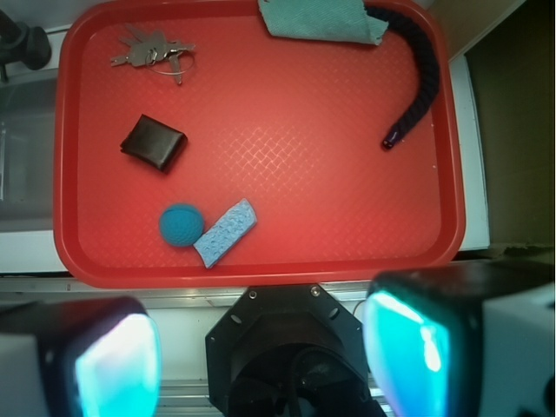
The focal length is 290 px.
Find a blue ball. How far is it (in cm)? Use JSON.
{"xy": [182, 224], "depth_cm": 26.2}
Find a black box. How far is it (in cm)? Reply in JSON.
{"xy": [154, 142], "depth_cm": 25.8}
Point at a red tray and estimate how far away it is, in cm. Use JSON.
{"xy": [287, 148], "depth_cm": 28.6}
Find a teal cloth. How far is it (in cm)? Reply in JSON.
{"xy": [322, 19], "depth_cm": 27.7}
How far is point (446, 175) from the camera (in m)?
0.283
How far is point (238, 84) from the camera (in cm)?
28.8
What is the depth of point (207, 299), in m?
0.277
